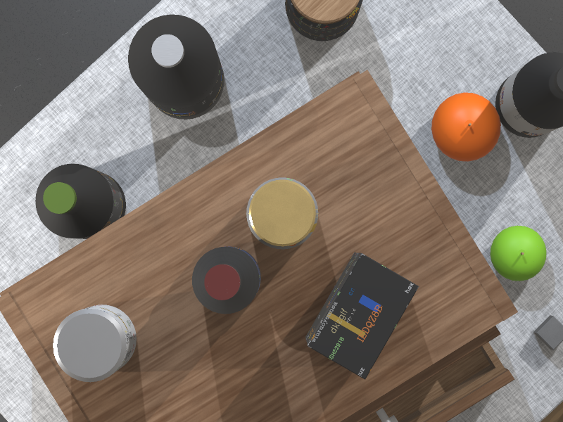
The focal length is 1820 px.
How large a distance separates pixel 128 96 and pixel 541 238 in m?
0.484

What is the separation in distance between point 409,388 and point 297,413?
114 mm

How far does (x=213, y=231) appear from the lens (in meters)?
1.756

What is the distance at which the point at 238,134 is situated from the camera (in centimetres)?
202.8

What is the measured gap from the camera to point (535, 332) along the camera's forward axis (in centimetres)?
200.5

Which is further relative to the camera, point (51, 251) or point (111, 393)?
point (51, 251)

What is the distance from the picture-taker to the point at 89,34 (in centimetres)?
284.6

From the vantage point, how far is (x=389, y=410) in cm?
200.3

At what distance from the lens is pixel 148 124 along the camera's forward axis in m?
2.028

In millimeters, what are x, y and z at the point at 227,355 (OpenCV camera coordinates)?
(-52, 140, 1754)

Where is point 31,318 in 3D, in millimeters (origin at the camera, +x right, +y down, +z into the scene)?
(-242, 104, 1755)

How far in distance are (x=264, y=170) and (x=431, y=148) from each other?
32.8 cm

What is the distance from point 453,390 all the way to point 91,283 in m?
0.451

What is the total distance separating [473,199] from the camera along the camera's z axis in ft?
6.649

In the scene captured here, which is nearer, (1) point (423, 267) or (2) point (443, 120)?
(1) point (423, 267)

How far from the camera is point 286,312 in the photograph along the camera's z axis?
69.09 inches

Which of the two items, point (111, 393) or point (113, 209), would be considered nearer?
point (111, 393)
